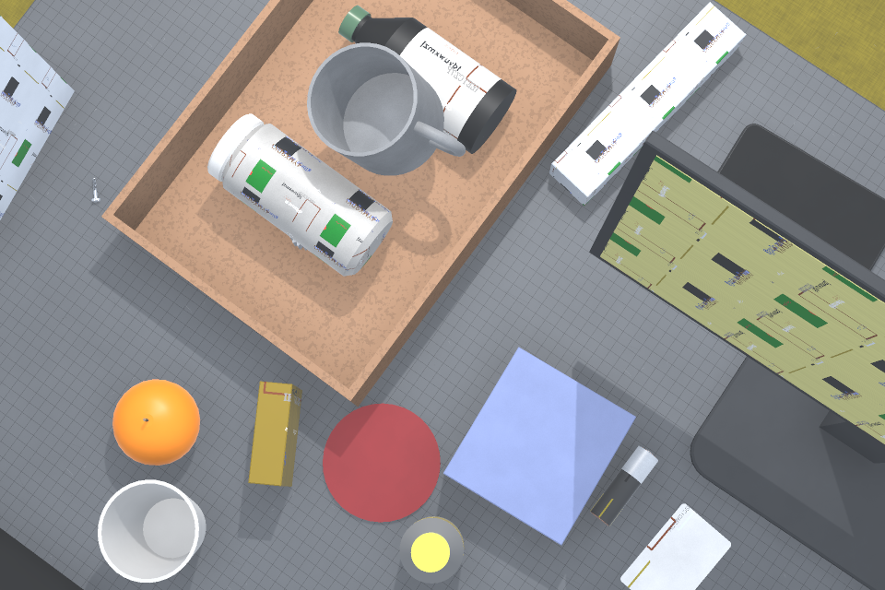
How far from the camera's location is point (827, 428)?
1139mm

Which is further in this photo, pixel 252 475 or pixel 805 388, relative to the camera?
pixel 252 475

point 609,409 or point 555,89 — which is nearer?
point 609,409

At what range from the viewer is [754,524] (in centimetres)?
115.5

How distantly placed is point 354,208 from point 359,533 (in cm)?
27.9

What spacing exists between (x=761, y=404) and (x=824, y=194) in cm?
19.4

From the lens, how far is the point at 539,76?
1212 millimetres

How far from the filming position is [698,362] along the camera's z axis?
3.857 feet

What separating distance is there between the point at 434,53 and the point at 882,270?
1.424 feet

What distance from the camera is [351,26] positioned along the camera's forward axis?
3.848ft

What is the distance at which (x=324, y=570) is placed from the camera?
3.793 ft

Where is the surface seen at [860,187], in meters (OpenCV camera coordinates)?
(0.367, -0.094, 1.187)

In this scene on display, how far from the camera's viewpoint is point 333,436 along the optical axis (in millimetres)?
1168

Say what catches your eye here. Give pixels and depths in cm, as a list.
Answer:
- battery [624, 485]: 114.1 cm

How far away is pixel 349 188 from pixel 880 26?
131.0cm

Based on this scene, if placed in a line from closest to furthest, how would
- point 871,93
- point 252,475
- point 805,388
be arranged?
point 805,388, point 252,475, point 871,93

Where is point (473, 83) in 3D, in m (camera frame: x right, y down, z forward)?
(0.026, -0.179, 1.144)

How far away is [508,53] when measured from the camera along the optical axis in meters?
1.22
